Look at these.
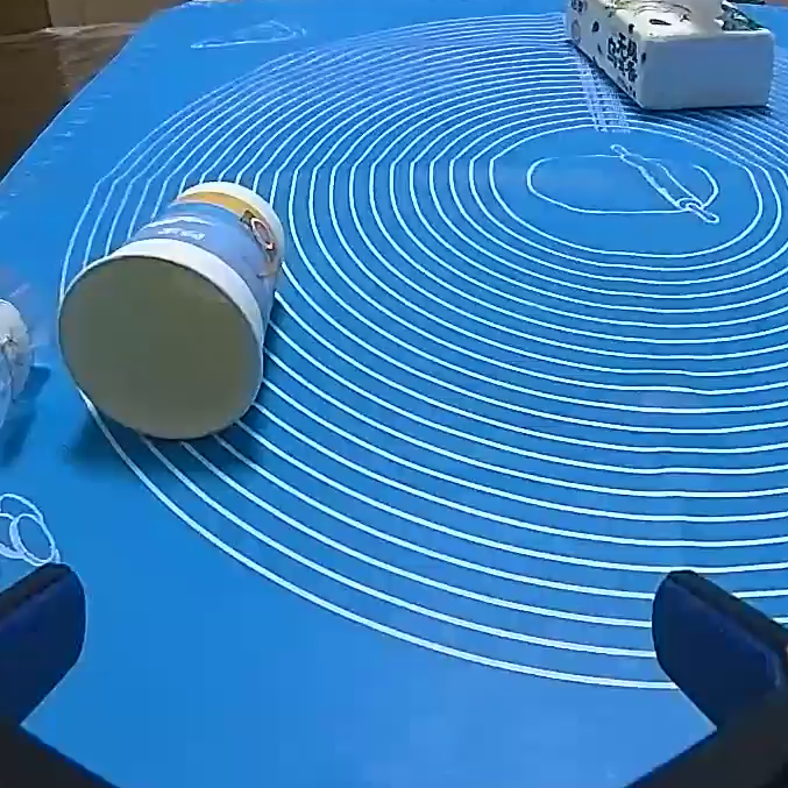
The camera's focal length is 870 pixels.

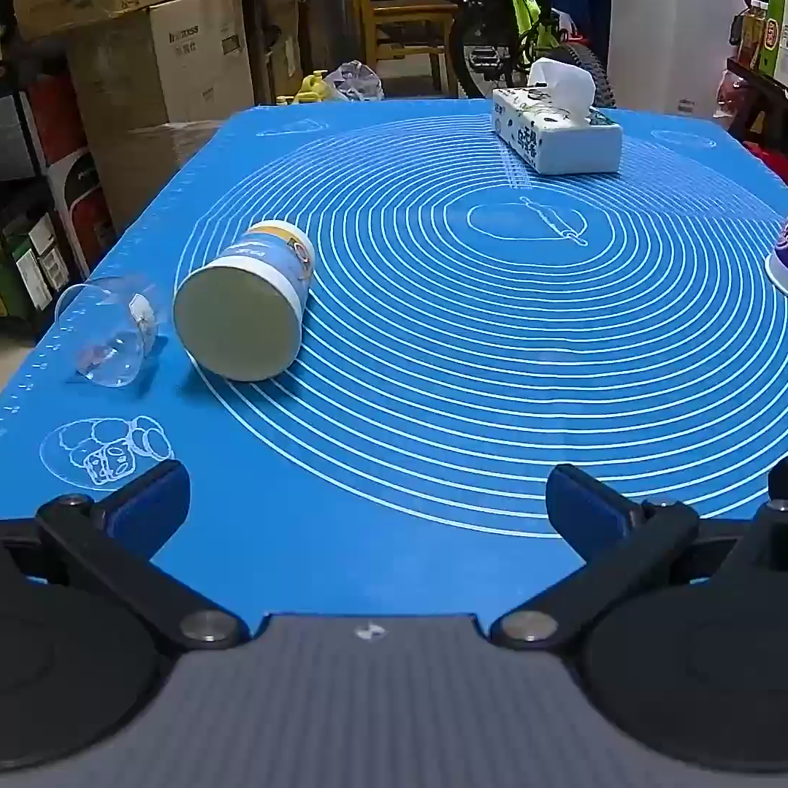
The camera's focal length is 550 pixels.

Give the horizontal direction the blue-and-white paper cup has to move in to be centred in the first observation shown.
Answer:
right
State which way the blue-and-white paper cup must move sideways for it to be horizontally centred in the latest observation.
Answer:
right
